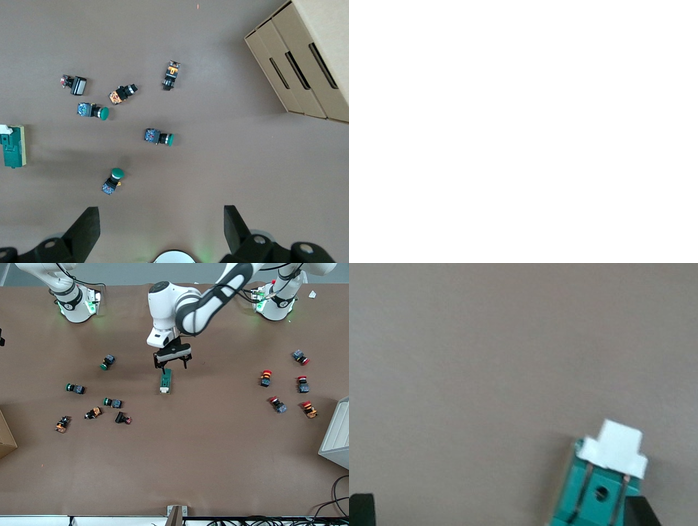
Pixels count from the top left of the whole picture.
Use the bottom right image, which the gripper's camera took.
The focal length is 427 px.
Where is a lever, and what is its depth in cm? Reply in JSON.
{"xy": [621, 447], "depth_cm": 24.8}
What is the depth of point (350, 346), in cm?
32.4
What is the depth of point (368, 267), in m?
0.341
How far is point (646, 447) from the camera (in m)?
0.300
